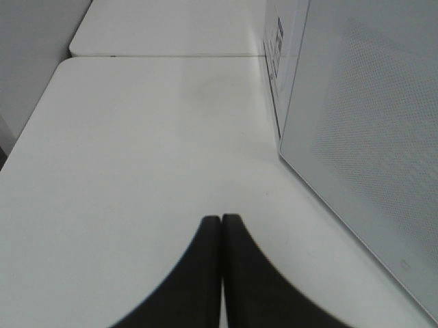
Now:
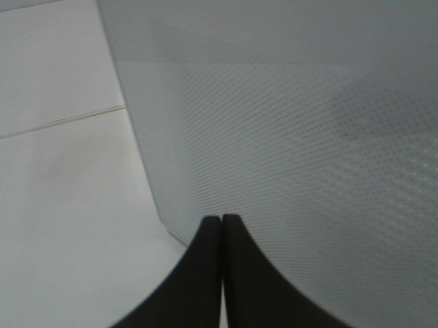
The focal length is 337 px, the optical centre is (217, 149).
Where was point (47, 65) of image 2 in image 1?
[193, 2]
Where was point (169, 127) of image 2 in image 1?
[327, 86]
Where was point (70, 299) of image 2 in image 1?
[209, 182]
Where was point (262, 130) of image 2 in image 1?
[405, 106]
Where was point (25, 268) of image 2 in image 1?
[179, 154]
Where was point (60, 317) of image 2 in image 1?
[202, 191]
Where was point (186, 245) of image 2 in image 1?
[291, 173]
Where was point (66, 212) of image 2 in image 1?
[206, 125]
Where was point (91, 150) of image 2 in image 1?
[226, 85]
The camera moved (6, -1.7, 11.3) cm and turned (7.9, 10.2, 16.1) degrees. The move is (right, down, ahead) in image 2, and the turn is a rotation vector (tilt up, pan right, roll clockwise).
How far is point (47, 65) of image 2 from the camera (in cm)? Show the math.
Same point in image 1: (193, 2)
Lens distortion: small
With the camera's turn undone = (193, 2) rotated by (-7.9, -10.2, -16.1) degrees = (101, 70)
Shift in x = 101 - 47 = 54 px
Pixels from centre = 101 - 217 = -116 px
Depth = (focal length * move right - pixels from centre * move ahead) / shift = (337 * 6 - (-116) * 11.3) / 54 = (2022 - (-1310.8)) / 54 = 3332.8 / 54 = 61.7 cm
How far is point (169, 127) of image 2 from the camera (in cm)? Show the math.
Same point in image 1: (327, 86)
Lens distortion: small
With the camera's turn undone = (327, 86) rotated by (-7.9, -10.2, -16.1) degrees = (249, 116)
Shift in x = 249 - 169 = 80 px
Pixels from centre = 249 - 217 = 32 px
Depth = (focal length * move right - pixels from centre * move ahead) / shift = (337 * 6 - 32 * 11.3) / 80 = (2022 - 361.6) / 80 = 1660.4 / 80 = 20.8 cm
